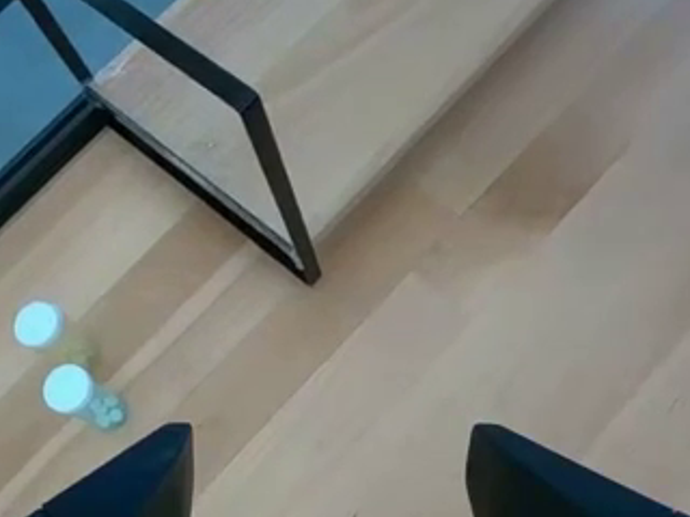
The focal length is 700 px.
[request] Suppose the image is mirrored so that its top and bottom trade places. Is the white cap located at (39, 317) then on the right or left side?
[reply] left
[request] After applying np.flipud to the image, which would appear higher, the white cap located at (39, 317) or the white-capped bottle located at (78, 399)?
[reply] the white-capped bottle
